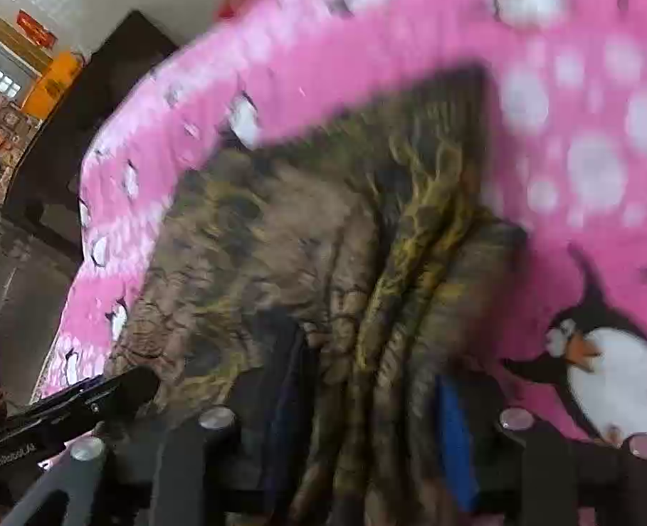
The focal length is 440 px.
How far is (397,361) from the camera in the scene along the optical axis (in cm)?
10.7

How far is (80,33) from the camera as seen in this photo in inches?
65.33

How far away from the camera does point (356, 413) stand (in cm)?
10.8

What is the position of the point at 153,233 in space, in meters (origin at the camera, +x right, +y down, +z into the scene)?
(-0.138, -0.022, 0.335)

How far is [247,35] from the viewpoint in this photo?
281mm

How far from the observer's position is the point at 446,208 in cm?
11.7

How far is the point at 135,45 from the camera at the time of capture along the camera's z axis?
149.2 centimetres

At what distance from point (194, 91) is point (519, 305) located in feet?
0.92

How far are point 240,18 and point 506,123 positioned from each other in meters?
0.31

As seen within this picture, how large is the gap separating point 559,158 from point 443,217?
3.8cm

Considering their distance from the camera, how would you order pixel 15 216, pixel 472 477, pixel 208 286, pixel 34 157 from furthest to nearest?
pixel 15 216
pixel 34 157
pixel 208 286
pixel 472 477

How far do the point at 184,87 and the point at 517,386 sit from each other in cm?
31.7

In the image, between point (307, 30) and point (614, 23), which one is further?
point (307, 30)

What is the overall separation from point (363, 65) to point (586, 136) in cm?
10.9

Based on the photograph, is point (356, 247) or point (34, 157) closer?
point (356, 247)

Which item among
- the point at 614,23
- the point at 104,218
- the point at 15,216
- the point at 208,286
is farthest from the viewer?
the point at 15,216

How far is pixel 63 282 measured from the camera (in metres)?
2.18

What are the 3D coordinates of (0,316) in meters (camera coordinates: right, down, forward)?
(-1.821, 0.344, 1.947)

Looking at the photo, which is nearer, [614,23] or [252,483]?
[252,483]

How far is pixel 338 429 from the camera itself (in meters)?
0.11

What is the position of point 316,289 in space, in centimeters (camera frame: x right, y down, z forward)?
(-0.2, 0.8, 14.0)

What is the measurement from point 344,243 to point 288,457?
73 millimetres

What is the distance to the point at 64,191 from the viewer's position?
4.411ft
